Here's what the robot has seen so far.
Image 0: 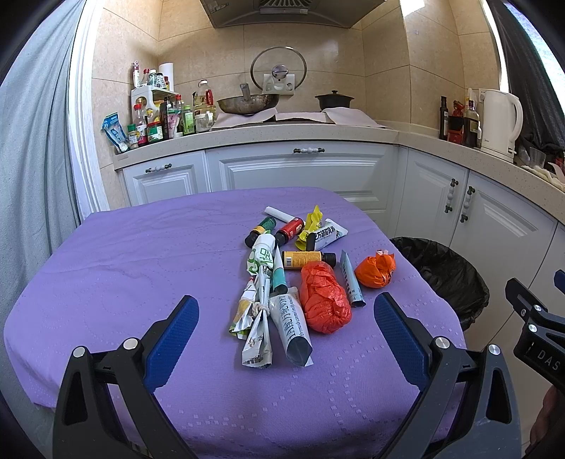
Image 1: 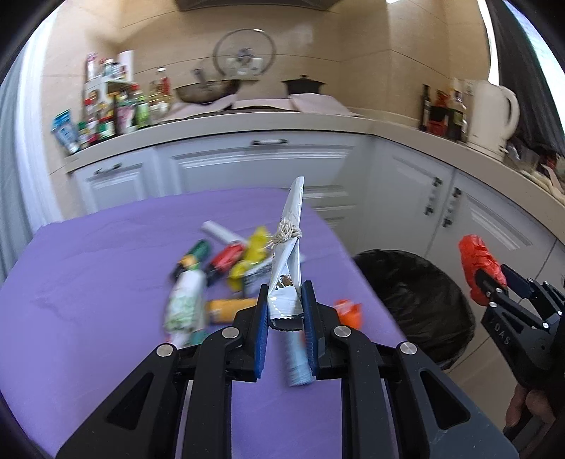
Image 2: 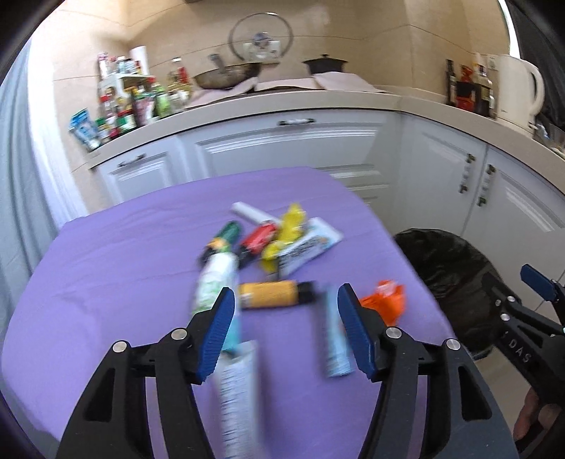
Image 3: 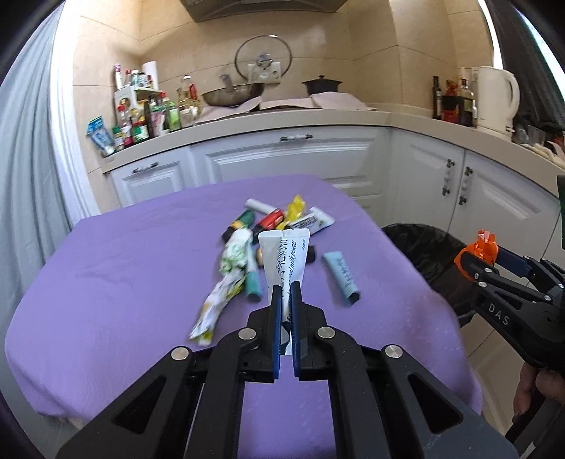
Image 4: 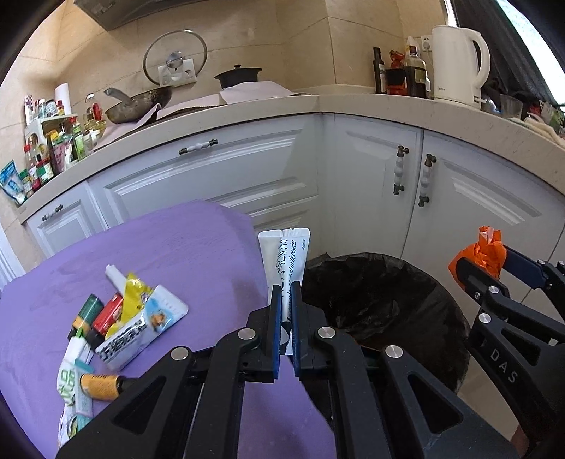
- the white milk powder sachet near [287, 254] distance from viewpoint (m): 0.137
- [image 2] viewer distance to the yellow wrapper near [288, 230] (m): 0.250
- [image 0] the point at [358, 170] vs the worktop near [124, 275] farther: point at [358, 170]
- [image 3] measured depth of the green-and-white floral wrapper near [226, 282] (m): 0.219
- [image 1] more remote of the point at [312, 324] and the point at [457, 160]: point at [457, 160]
